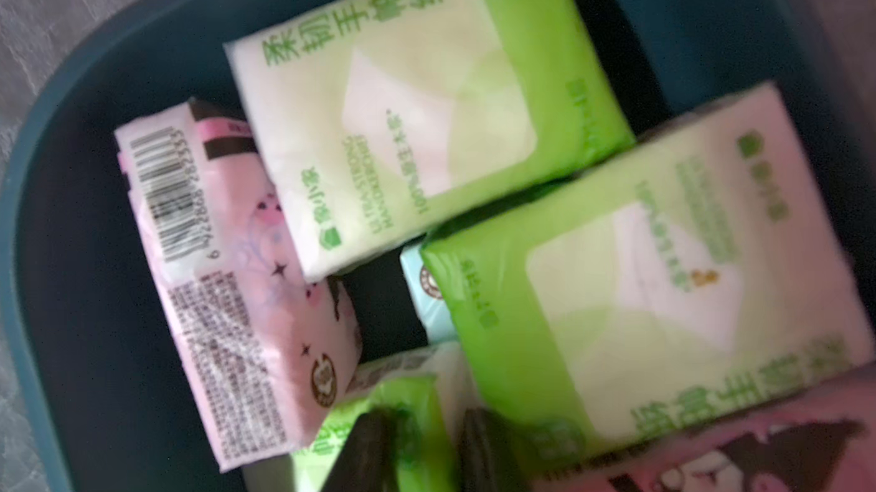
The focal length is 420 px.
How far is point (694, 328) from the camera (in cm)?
7.9
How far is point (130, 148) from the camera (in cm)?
9.0
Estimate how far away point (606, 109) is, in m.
0.08
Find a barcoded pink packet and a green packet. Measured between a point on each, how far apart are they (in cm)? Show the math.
Barcoded pink packet: at (228, 285), depth ≈ 8.9 cm
Green packet: at (416, 487), depth ≈ 7.9 cm
Gap in the image plane ≈ 5.2 cm
Depth gap = 8.9 - 7.9 = 1.0 cm
Distance = √(gap in the image plane² + depth gap²) = √(5.2² + 1.0²) = 5.3 cm
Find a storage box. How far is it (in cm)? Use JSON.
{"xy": [22, 285], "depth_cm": 8.3}
